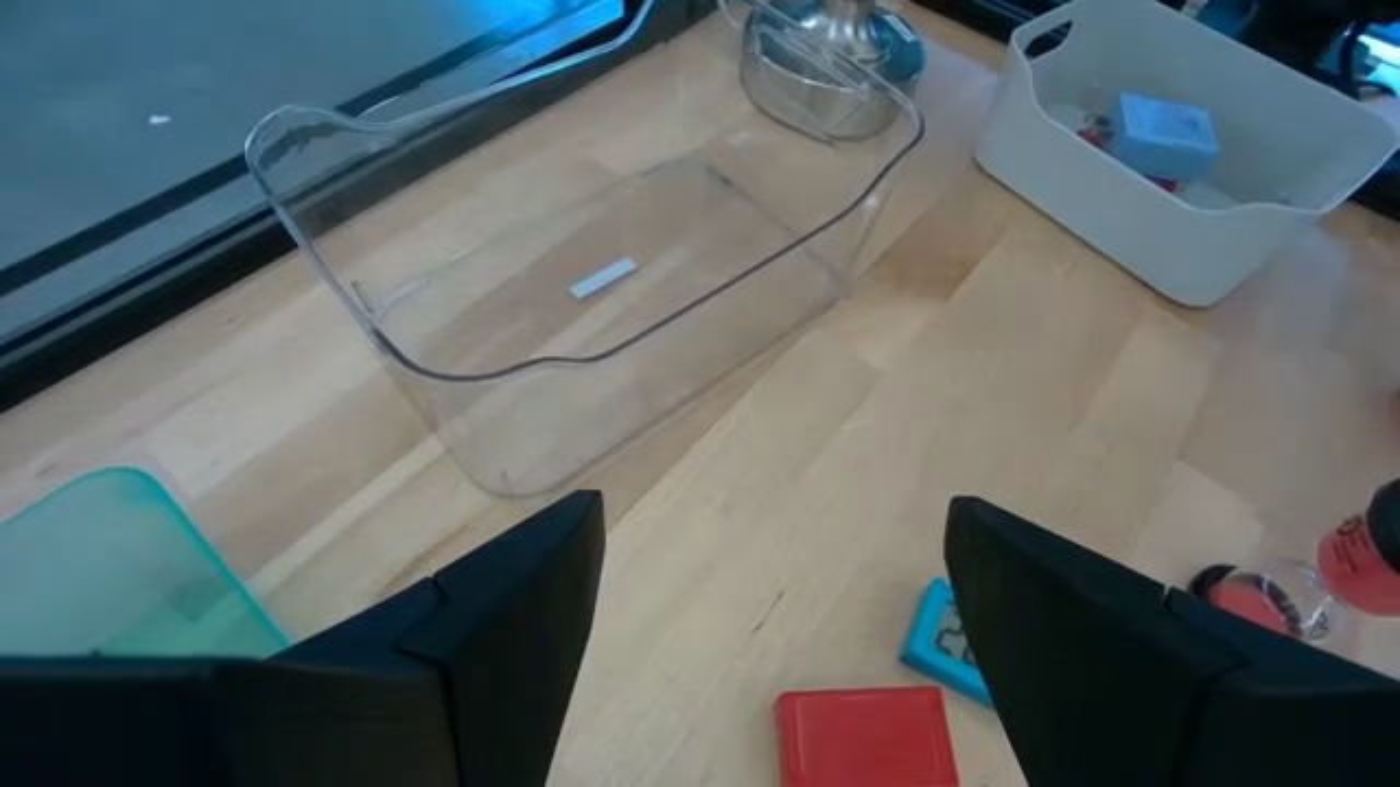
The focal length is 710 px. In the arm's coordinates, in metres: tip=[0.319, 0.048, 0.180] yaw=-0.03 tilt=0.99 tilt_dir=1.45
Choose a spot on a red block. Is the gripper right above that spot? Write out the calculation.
Red block: at (862, 735)
Where the gripper would land: (668, 754)
Error right in the image ≈ 0.069 m
Error up in the image ≈ 0.004 m
Image right, in the arm's axes = (cos(yaw), sin(yaw)) = (cos(-0.03), sin(-0.03)) = (1.000, -0.030)
Image up, in the arm's axes = (-sin(yaw), cos(yaw)) = (0.030, 1.000)
Move = error right · image right + error up · image up = 0.069 · (1.000, -0.030) + 0.004 · (0.030, 1.000) = (0.069, 0.002) m
New position = tip + move = (0.319, 0.048) + (0.069, 0.002) = (0.388, 0.050) m
Length of the move = √(0.069² + 0.002²) = 0.069 m
Lined up (within 0.02 m)? 0.069 ≥ 0.02, so no
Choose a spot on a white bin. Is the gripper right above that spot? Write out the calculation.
White bin: at (1193, 239)
Where the gripper would land: (668, 754)
Error right in the image ≈ 0.277 m
Error up in the image ≈ 0.253 m
Image right, in the arm's axes = (cos(yaw), sin(yaw)) = (cos(-0.03), sin(-0.03)) = (1.000, -0.030)
Image up, in the arm's axes = (-sin(yaw), cos(yaw)) = (0.030, 1.000)
Move = error right · image right + error up · image up = 0.277 · (1.000, -0.030) + 0.253 · (0.030, 1.000) = (0.285, 0.245) m
New position = tip + move = (0.319, 0.048) + (0.285, 0.245) = (0.604, 0.293) m
Length of the move = √(0.285² + 0.245²) = 0.376 m
Lined up (within 0.02 m)? 0.376 ≥ 0.02, so no
